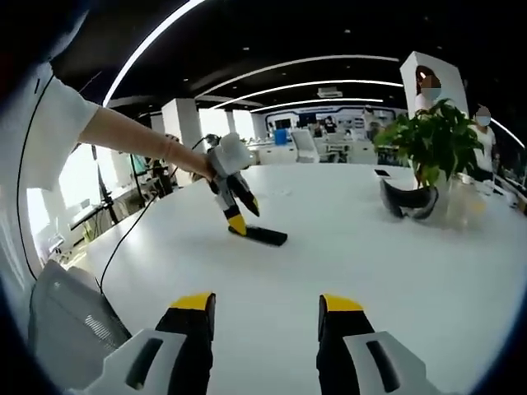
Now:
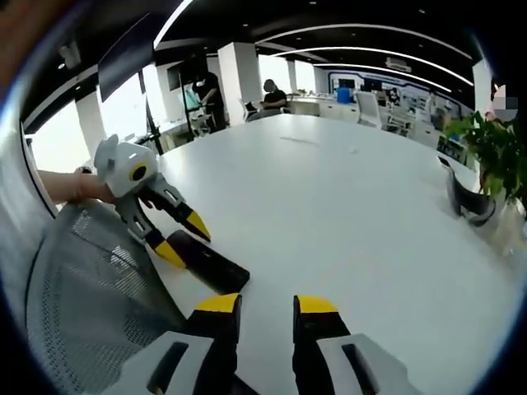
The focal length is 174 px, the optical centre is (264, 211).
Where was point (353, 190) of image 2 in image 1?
[287, 233]
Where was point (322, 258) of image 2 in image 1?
[263, 300]
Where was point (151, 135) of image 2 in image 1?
[105, 204]
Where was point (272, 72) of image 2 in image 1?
[213, 126]
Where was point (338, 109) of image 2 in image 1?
[276, 151]
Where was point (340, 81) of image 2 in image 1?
[277, 122]
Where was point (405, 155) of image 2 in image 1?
[340, 182]
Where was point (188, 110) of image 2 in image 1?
[136, 174]
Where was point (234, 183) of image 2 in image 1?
[181, 248]
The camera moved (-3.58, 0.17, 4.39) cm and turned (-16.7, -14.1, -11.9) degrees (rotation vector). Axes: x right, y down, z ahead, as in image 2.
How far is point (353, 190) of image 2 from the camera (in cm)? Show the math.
In image 1: (287, 233)
Lens distortion: too large to triangulate
Estimated depth ≈ 31.7 cm
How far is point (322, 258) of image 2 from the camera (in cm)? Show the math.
In image 1: (263, 300)
Lens distortion: too large to triangulate
Estimated depth ≈ 20.9 cm
